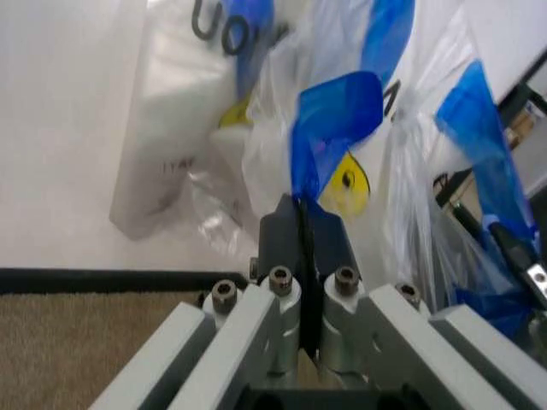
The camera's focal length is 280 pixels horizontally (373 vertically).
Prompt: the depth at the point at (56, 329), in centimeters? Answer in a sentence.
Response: The point at (56, 329) has a depth from the camera of 45.7 cm.

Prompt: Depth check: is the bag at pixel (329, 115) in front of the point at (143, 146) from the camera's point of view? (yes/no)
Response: yes

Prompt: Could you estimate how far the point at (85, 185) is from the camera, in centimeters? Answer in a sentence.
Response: The distance between the lens and the point at (85, 185) is 36.6 cm.

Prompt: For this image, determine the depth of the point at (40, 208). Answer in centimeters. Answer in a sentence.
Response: In camera coordinates, the point at (40, 208) has a depth of 36.5 cm.

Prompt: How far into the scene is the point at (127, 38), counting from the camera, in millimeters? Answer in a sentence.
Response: The distance from the camera to the point at (127, 38) is 284 mm.

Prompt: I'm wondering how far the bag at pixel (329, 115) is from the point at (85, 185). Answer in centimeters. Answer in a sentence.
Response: Measured point to point, the point at (85, 185) and the bag at pixel (329, 115) are 36.4 cm apart.

